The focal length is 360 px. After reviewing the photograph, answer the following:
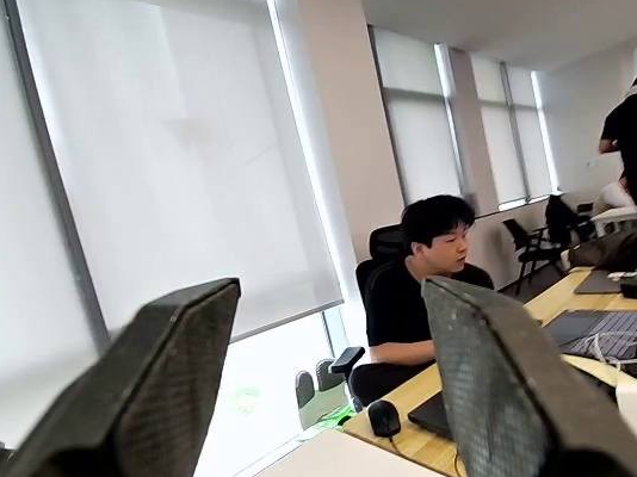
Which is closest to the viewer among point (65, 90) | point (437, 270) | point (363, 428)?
point (363, 428)

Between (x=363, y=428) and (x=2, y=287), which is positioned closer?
(x=363, y=428)

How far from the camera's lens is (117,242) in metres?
1.410

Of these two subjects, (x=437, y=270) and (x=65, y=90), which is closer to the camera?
(x=437, y=270)

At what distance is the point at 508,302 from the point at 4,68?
170.5 cm

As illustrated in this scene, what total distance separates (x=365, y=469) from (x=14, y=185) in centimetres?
137.1

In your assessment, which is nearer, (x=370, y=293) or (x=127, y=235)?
(x=370, y=293)

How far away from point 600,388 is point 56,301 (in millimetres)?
1526

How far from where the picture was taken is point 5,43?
1274 millimetres

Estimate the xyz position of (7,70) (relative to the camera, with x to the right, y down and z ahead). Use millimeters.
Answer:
(-1030, -554, 1268)

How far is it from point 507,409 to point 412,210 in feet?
3.743

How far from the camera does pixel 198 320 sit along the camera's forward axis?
0.074 meters

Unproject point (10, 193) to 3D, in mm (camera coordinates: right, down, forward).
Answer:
(-997, -142, 1219)

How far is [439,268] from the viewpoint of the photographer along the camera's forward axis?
113.1 cm

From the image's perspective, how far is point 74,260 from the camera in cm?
129.6

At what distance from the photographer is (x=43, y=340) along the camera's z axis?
1203 mm

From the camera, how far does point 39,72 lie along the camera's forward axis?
1.339m

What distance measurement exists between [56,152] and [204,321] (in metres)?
1.573

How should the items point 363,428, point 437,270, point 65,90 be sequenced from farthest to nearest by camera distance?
point 65,90
point 437,270
point 363,428

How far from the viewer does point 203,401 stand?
0.252 ft

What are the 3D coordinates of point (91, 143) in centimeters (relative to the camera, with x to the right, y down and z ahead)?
(-84.2, -34.9, 140.7)

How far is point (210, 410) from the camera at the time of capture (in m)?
0.081

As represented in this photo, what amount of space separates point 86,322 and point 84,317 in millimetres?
19
